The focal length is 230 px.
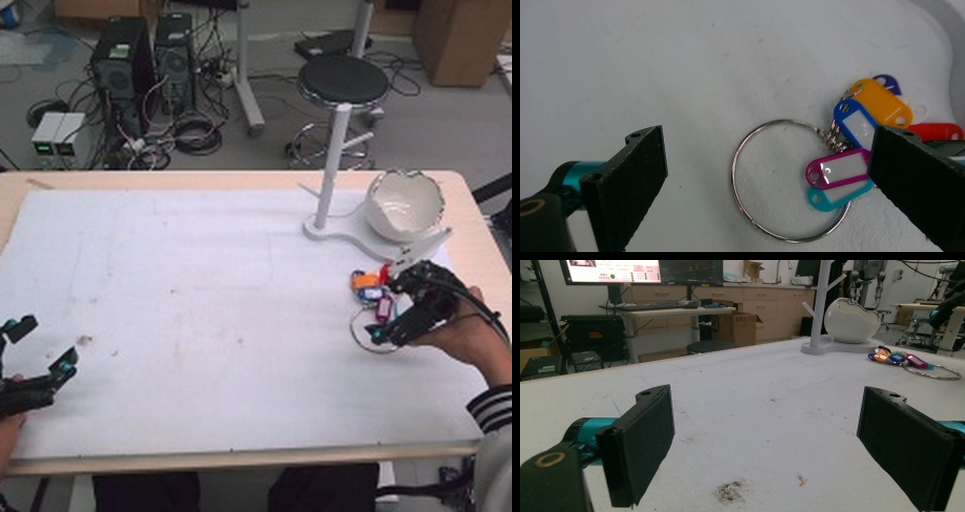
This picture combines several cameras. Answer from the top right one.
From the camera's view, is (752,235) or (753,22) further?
(753,22)

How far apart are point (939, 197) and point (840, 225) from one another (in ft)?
0.346

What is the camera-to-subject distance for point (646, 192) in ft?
0.256

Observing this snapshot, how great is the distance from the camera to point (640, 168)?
0.075 meters

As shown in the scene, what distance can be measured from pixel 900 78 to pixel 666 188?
0.676 ft

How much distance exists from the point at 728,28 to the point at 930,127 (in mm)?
175

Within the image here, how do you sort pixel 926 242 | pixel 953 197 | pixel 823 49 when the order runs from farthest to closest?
pixel 823 49, pixel 926 242, pixel 953 197

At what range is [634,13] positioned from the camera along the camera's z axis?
0.204 m

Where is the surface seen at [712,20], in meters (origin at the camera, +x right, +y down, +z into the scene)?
(-0.026, -0.094, 0.202)

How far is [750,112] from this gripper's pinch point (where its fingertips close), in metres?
0.070

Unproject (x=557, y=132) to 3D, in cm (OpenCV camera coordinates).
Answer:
(-14.3, 0.5, 17.5)

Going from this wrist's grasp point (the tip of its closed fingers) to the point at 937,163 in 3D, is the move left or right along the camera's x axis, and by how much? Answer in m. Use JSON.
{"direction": "right", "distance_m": 0.048}

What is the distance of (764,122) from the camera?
0.178m

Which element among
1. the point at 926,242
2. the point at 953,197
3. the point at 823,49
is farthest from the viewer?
the point at 823,49

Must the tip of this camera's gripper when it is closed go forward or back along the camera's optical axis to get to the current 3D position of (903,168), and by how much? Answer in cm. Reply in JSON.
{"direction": "back", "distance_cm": 3.4}

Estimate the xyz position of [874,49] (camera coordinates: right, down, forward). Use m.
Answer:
(0.114, -0.066, 0.196)

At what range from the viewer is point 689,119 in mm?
178

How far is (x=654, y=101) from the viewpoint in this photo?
0.596 feet

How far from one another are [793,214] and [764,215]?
0.021 m

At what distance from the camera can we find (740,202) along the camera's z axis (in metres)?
0.161

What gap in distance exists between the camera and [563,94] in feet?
0.602

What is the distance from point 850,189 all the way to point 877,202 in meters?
0.026

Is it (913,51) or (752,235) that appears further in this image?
(913,51)

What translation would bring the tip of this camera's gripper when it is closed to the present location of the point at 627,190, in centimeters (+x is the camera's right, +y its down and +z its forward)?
(-4.3, 1.3, -4.5)

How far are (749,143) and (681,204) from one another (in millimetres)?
66

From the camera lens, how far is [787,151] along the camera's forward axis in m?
0.172

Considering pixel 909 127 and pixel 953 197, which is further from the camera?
pixel 909 127
